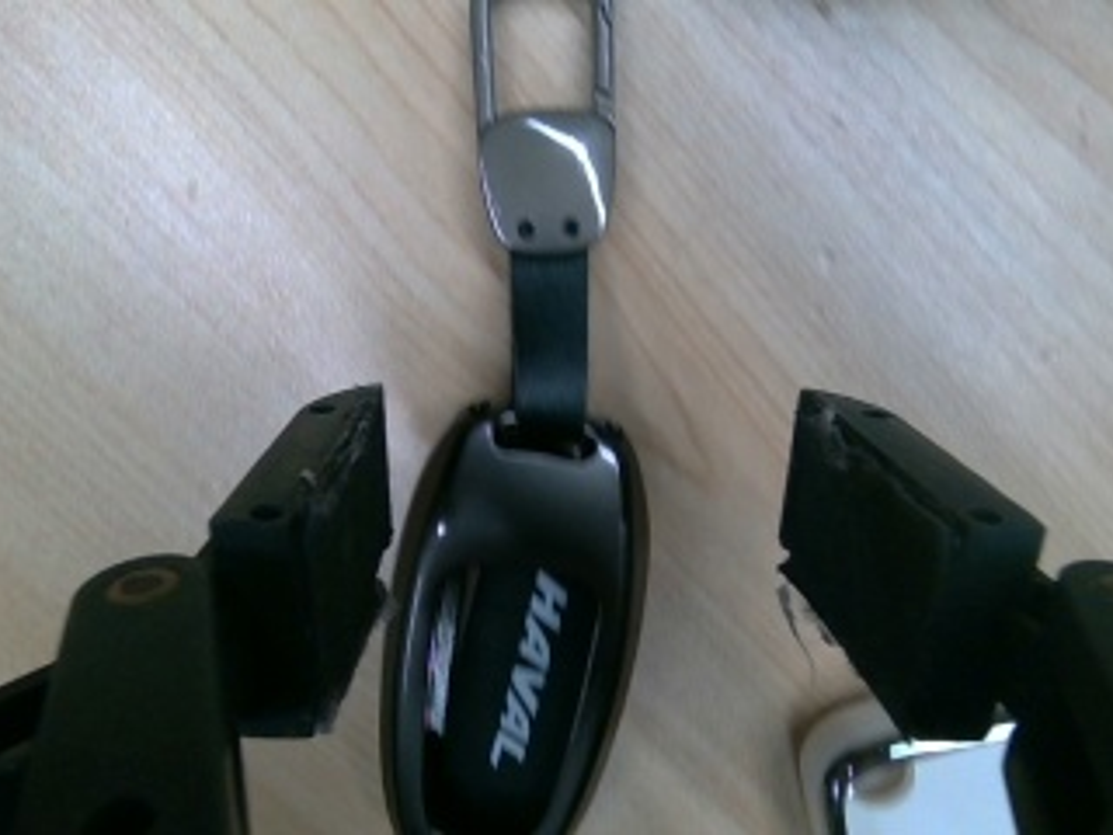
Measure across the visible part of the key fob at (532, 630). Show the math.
True span ≈ 3.8 cm
Opposite edges: (398, 613), (636, 644)
Span in the image = √((636 − 398)² + (644 − 613)²) = 240 px
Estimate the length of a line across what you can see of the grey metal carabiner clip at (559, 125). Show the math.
True span ≈ 2.0 cm
Opposite edges: (477, 128), (613, 124)
Span in the image = √((613 − 477)² + (128 − 124)²) = 136 px
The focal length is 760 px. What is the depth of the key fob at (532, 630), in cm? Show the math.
Distance = focal length × true span / span in the image = 760 × 3.8 / 240 = 12.0 cm
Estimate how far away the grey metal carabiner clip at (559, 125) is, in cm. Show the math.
Distance = focal length × true span / span in the image = 760 × 2.0 / 136 = 11.2 cm
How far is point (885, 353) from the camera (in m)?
0.127
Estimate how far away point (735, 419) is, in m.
0.130
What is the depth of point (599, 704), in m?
0.122
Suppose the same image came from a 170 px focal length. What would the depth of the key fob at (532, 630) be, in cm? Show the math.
Distance = focal length × true span / span in the image = 170 × 3.8 / 240 = 2.7 cm
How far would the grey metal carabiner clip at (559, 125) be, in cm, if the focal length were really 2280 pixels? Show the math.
Distance = focal length × true span / span in the image = 2280 × 2.0 / 136 = 33.5 cm
